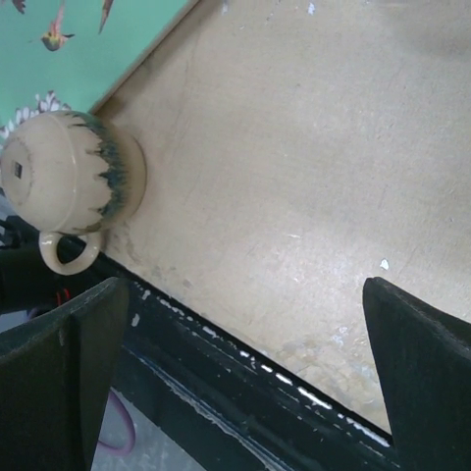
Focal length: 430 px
(1) In camera-relative terms, what left/right, up/down and forward/back movement carries the mug at (72,164) to the position of the green floral tray at (52,51)? (Unit: cm) Roughly is fine. Count right and up and forward as positive.
Solution: [-7, 13, 12]
(2) Considering the gripper fingers open to 6 cm, is the mug too wide to fit between them?
Solution: Yep.
